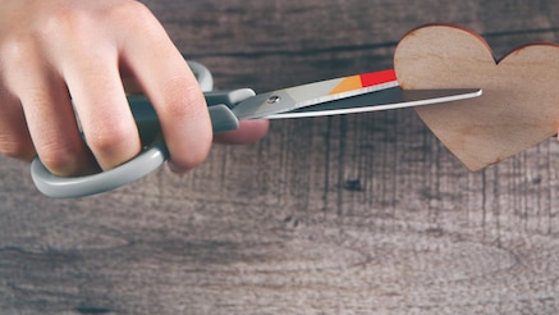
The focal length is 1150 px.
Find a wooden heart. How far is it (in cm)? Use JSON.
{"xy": [504, 86], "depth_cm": 50.2}
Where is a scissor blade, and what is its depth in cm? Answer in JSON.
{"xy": [383, 103], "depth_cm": 50.0}
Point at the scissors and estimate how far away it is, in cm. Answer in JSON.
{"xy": [250, 108], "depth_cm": 49.6}
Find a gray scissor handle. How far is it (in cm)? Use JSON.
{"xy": [125, 168], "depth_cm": 47.2}
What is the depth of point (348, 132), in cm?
56.8
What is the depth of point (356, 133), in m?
0.567
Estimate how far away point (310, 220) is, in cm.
54.8
